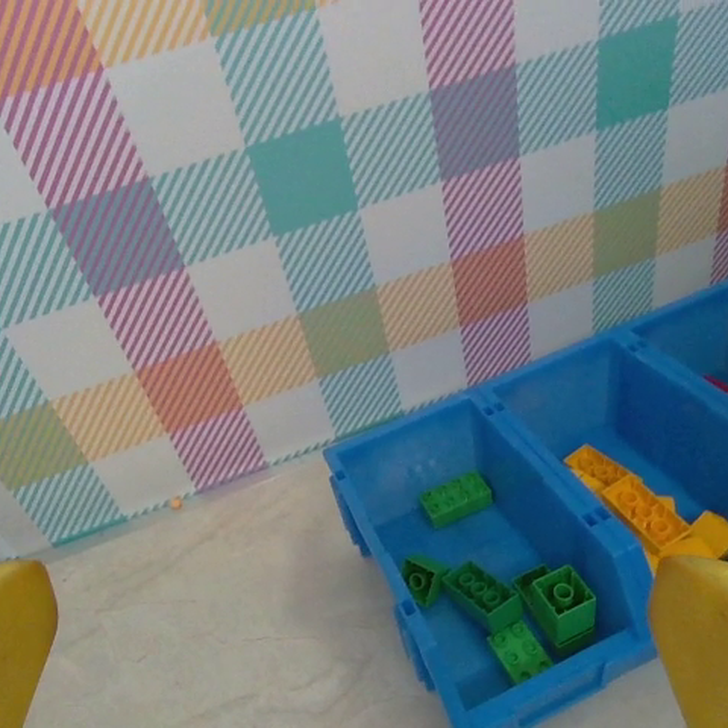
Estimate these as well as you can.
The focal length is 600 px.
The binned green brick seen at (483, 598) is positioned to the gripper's right.
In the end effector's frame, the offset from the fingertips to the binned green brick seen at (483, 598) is 0.110 m right, 0.302 m down and 0.276 m forward.
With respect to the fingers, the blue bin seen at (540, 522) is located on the right.
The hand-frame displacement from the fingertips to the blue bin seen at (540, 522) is 0.160 m right, 0.254 m down and 0.311 m forward.
